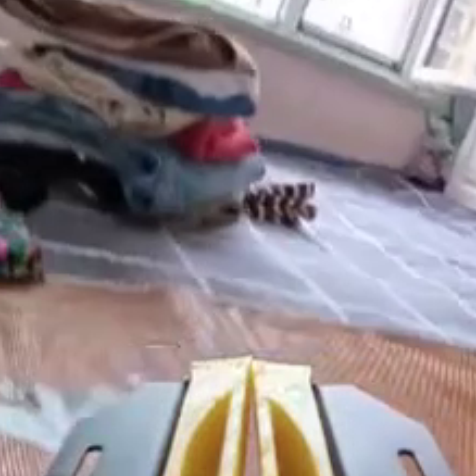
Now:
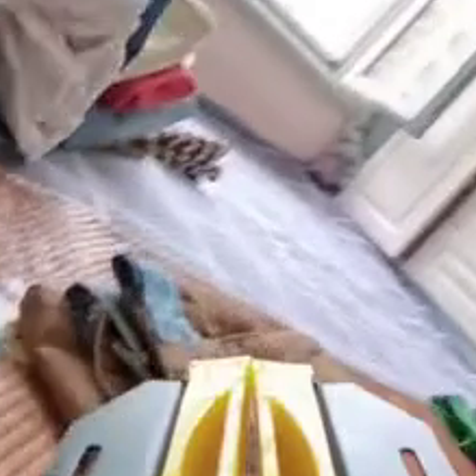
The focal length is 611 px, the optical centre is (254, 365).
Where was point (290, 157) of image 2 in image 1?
[385, 170]
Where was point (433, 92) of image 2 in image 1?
out of view
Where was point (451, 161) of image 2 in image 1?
out of view
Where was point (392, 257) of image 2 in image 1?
out of view
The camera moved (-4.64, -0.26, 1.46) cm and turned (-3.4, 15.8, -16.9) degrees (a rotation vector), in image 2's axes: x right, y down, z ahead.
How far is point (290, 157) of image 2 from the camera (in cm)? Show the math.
In image 1: (385, 170)
Lens distortion: too large to triangulate
Depth ≈ 309.5 cm
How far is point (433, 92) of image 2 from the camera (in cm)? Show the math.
In image 1: out of view, so can't triangulate
Depth ≈ 270.4 cm
